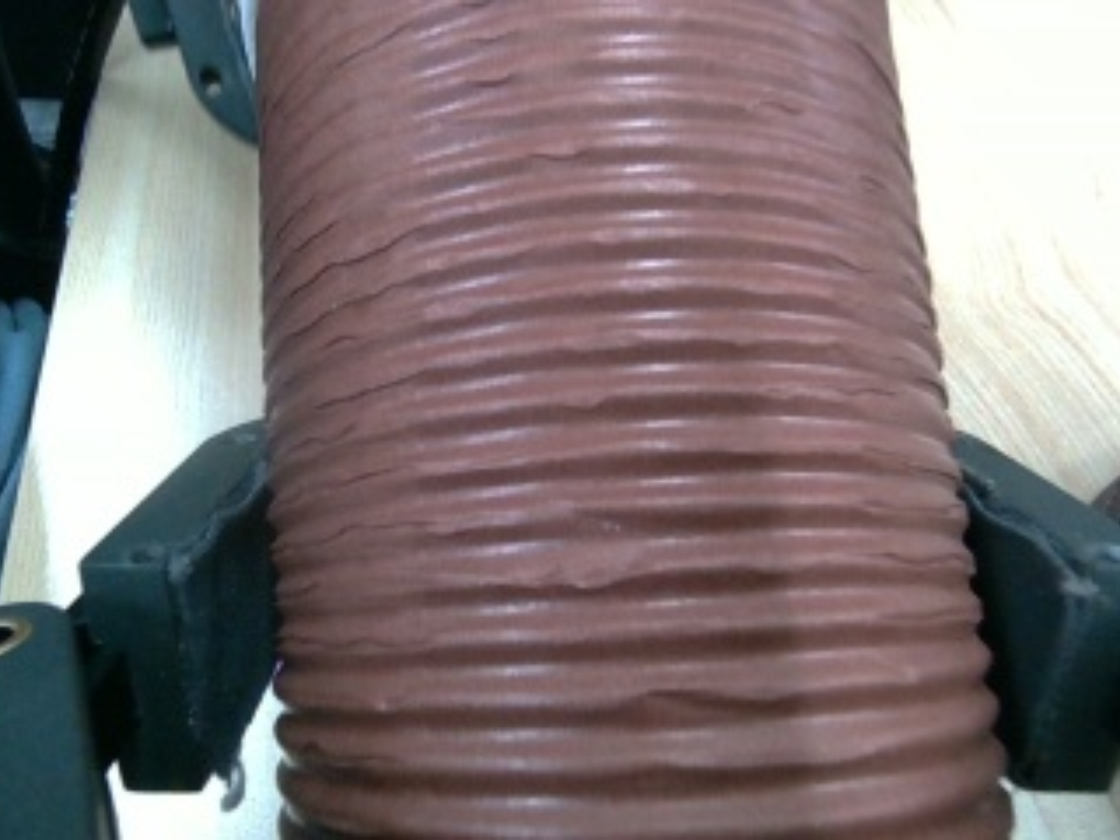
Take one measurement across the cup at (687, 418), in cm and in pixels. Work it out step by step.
Real size ~ 6.4 cm
Edge pixels: (270, 428), (942, 412)
Apparent size = sqrt((942 - 270)**2 + (428 - 412)**2) = 672 px
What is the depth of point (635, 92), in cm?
6.1
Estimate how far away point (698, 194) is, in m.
0.06
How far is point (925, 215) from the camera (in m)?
0.24
